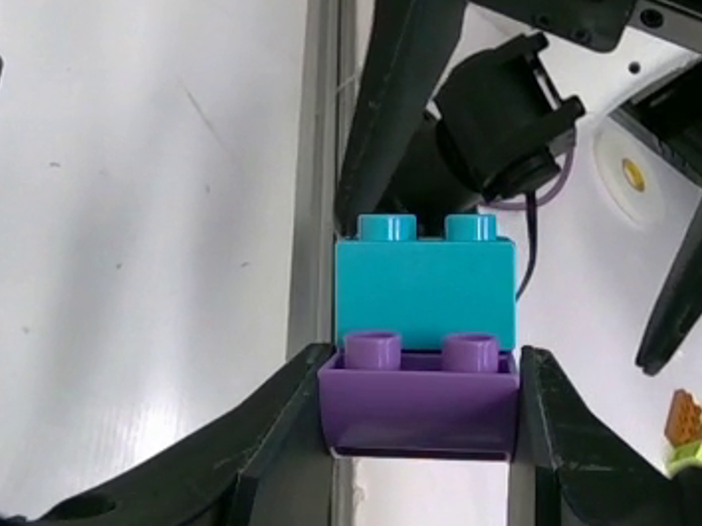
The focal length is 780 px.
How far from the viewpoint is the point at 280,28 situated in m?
0.580

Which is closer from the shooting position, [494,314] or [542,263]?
[494,314]

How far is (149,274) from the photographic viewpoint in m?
0.412

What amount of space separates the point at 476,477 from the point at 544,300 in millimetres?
198

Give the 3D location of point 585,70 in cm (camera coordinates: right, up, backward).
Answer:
(14.0, 11.4, -45.2)

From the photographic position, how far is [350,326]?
0.456 feet

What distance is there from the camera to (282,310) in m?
0.456

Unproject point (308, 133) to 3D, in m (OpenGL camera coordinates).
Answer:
(-0.028, 0.088, -0.544)

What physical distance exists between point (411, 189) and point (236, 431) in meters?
0.438

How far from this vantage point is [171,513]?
0.074 m

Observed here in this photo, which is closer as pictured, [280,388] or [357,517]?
[280,388]

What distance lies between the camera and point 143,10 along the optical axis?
1.632 feet

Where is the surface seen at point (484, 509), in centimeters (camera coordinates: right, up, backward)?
(8.4, -15.4, -47.9)

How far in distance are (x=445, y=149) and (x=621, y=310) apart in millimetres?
305

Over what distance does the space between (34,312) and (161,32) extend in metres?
0.214

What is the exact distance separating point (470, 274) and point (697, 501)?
101 mm

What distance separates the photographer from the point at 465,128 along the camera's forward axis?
1.568 ft

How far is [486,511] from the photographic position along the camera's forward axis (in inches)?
18.87

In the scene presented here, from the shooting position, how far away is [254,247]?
0.466 metres

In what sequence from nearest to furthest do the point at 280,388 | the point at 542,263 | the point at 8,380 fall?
the point at 280,388, the point at 8,380, the point at 542,263

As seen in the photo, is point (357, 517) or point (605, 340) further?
point (605, 340)

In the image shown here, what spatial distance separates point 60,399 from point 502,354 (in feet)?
0.890

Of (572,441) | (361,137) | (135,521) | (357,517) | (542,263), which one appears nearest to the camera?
(135,521)
